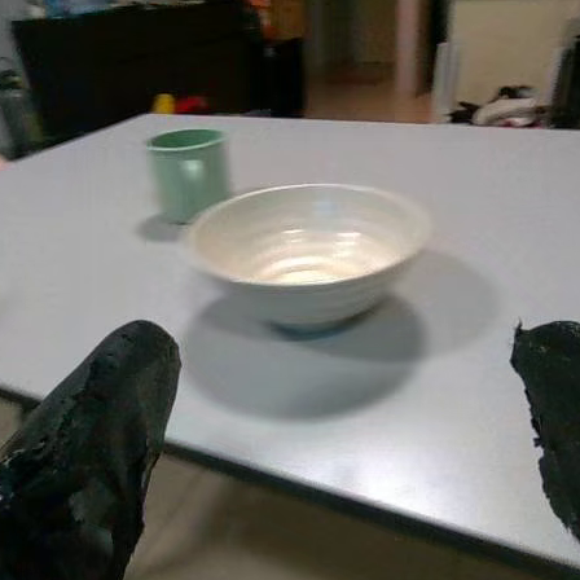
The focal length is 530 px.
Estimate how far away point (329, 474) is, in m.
0.246
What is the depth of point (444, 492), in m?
0.232
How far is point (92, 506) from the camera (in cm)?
6.6
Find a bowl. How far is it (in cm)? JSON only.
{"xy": [306, 246], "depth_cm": 39.3}
